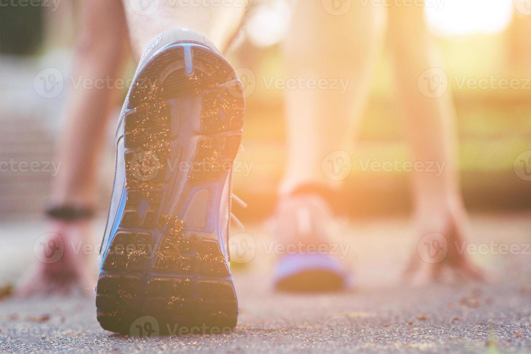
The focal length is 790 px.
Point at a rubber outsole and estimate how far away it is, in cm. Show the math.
Pixel: (175, 196)
Endpoints: (160, 330), (191, 43)
Span in pixels = sqrt((191 - 160)^2 + (330 - 43)^2) = 289 px
Real span ≈ 25.5 cm
Depth = focal length * real span / span in pixels = 790 * 25.5 / 289 = 69.7 cm
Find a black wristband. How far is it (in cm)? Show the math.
Pixel: (69, 212)
Endpoints: (46, 212), (93, 213)
Span in pixels = sqrt((93 - 46)^2 + (213 - 212)^2) = 47 px
Real span ≈ 6.1 cm
Depth = focal length * real span / span in pixels = 790 * 6.1 / 47 = 102.5 cm
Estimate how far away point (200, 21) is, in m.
0.745
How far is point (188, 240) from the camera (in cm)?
69.8
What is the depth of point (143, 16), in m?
0.758
